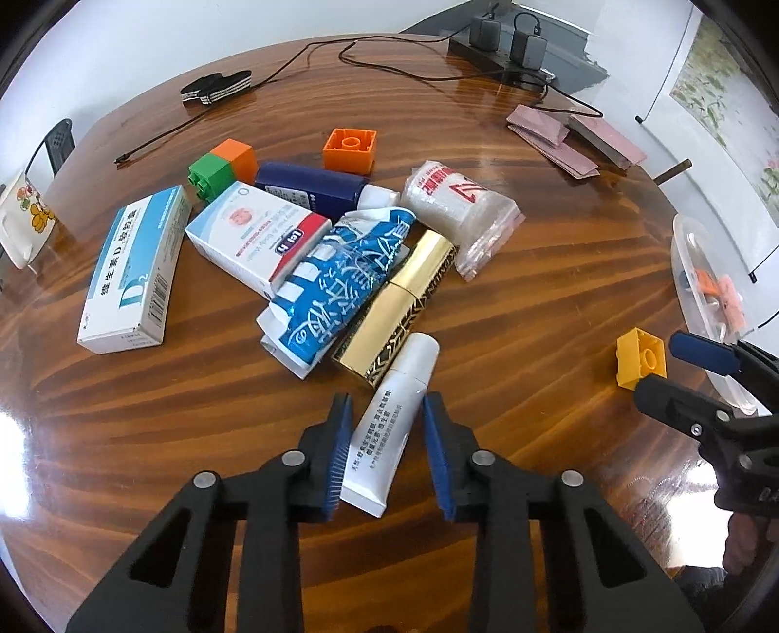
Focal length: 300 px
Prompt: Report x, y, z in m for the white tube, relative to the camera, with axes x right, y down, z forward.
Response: (-0.002, 0.043, 0.109)

